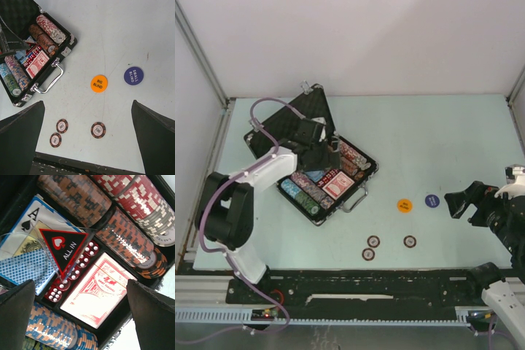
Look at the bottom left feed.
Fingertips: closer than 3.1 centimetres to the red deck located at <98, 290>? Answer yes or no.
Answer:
No
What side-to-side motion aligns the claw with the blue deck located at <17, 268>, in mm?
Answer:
67 millimetres to the left, roughly.
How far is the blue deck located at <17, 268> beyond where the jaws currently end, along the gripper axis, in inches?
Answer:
The blue deck located at <17, 268>: 0.9 inches.
